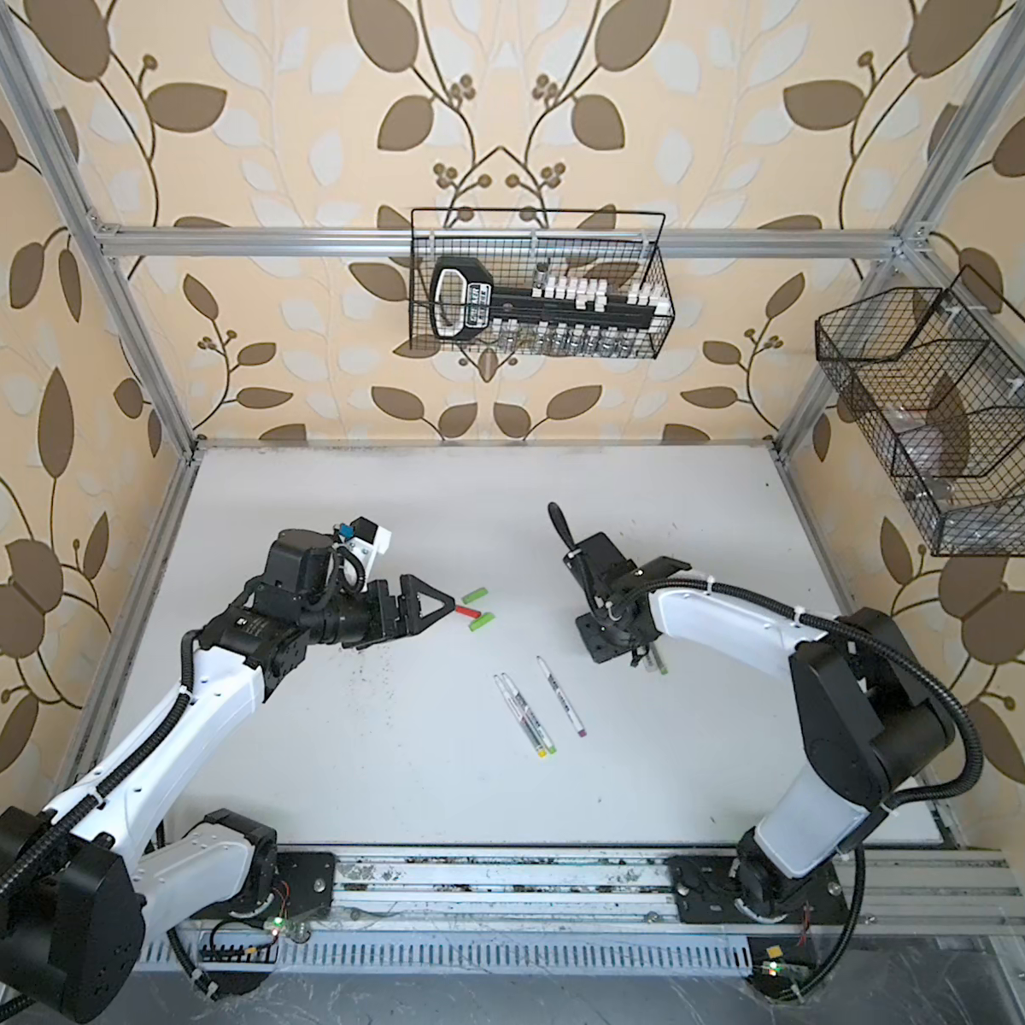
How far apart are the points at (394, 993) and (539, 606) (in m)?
0.53
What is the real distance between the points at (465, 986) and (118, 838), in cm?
47.2
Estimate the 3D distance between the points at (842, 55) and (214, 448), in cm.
116.9
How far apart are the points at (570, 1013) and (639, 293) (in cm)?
85.6
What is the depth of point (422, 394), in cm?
119.8
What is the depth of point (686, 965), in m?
0.70
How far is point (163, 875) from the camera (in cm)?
52.3
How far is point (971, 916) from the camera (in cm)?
73.4
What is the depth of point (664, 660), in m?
0.94
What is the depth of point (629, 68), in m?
0.79
